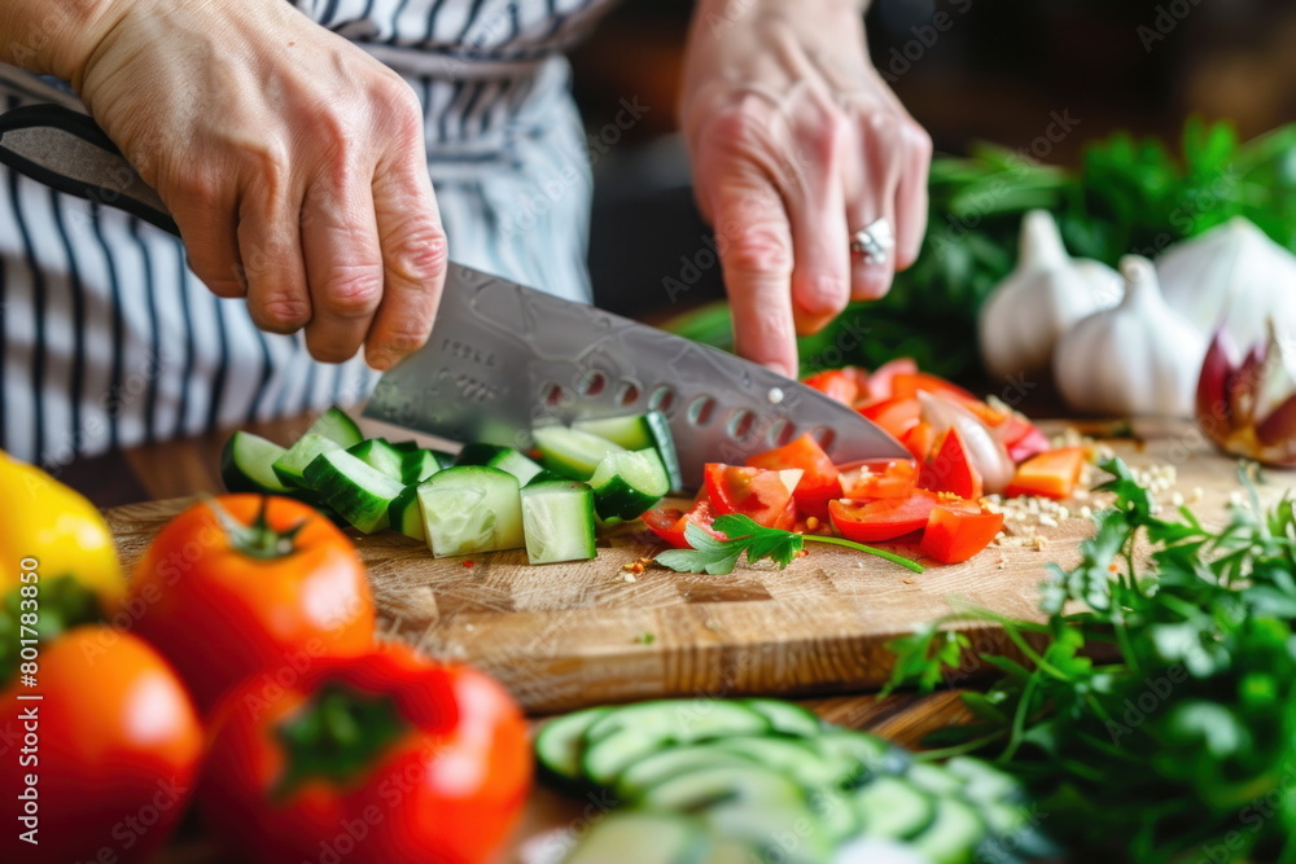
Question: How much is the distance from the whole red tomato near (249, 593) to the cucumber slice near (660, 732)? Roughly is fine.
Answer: The whole red tomato near (249, 593) and the cucumber slice near (660, 732) are 107 millimeters apart.

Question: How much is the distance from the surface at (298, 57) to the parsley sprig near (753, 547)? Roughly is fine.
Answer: The surface at (298, 57) and the parsley sprig near (753, 547) sit about 204 millimeters from each other.

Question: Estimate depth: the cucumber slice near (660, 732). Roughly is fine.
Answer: Measured from the camera, the cucumber slice near (660, 732) is 424 millimeters away.

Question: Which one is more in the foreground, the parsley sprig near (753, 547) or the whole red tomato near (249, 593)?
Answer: Of the parsley sprig near (753, 547) and the whole red tomato near (249, 593), the shallower in depth is the whole red tomato.

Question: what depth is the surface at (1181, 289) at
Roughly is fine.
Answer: The camera is separated from the surface at (1181, 289) by 781 millimeters.

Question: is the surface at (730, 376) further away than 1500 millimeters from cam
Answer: No

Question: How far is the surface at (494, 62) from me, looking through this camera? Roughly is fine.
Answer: The camera sees the surface at (494, 62) at a depth of 721 millimeters.

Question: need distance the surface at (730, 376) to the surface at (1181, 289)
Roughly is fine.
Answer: As the crow flies, the surface at (730, 376) to the surface at (1181, 289) is 273 millimeters.

